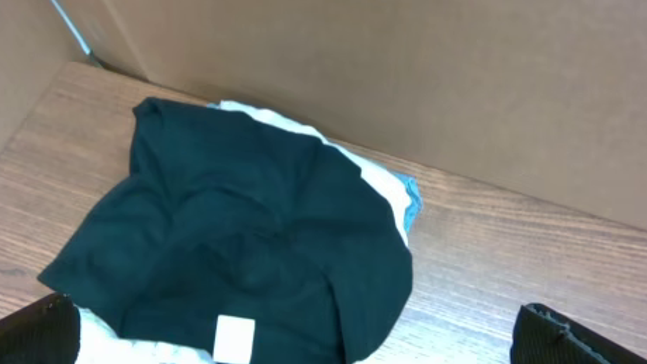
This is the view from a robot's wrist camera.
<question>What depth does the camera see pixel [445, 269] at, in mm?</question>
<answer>approx. 496 millimetres</answer>
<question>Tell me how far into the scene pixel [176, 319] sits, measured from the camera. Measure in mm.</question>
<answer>approx. 347 millimetres</answer>
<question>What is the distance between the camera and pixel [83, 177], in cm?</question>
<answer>approx. 50 centimetres</answer>
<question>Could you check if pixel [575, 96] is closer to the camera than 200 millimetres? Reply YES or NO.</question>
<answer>NO</answer>
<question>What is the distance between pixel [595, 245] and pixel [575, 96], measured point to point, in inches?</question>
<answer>approx. 9 inches</answer>
